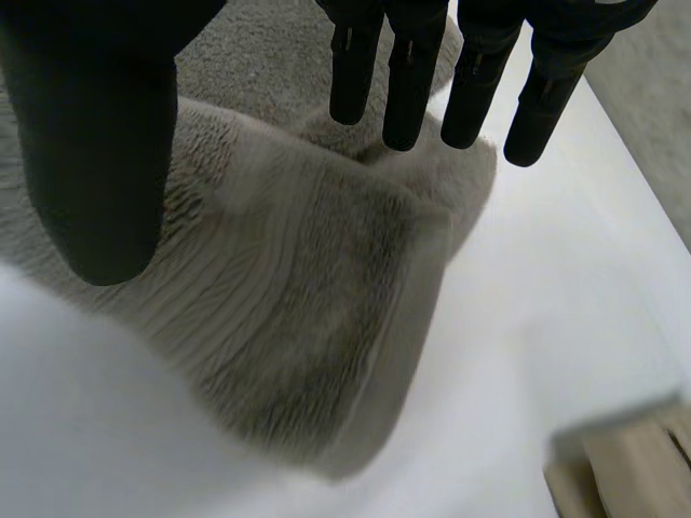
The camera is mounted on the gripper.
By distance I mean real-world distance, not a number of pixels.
### How much distance lies between the spot at (645,291) and the spot at (570,426), point to point? No need to be exact. Use a full sentence.
Between the spot at (645,291) and the spot at (570,426), the distance is 19cm.

### Which of the spot at (648,408) and the spot at (570,426) is at the front, depth-wise? Use a full sentence.
For the spot at (648,408) versus the spot at (570,426), closer to the camera is the spot at (570,426).

### Could you check if the spot at (646,243) is closer to the camera than 70cm?
Yep

### Find the depth of the spot at (645,291). No need to be exact. Use a full sentence.
The camera is separated from the spot at (645,291) by 38cm.

### Which of the spot at (660,111) or the spot at (514,420) is the shorter distance from the camera? Use a full sentence.
Of the two, the spot at (660,111) and the spot at (514,420), the one nearest the camera is the spot at (514,420).

### Need depth of the spot at (551,450) from the camera. No need to be exact. Use a full sentence.
The spot at (551,450) appears at a camera distance of 25cm.

### What distance separates the spot at (551,450) from the spot at (646,243)? No need to be exact. Use a full sentence.
The distance of the spot at (551,450) from the spot at (646,243) is about 29cm.

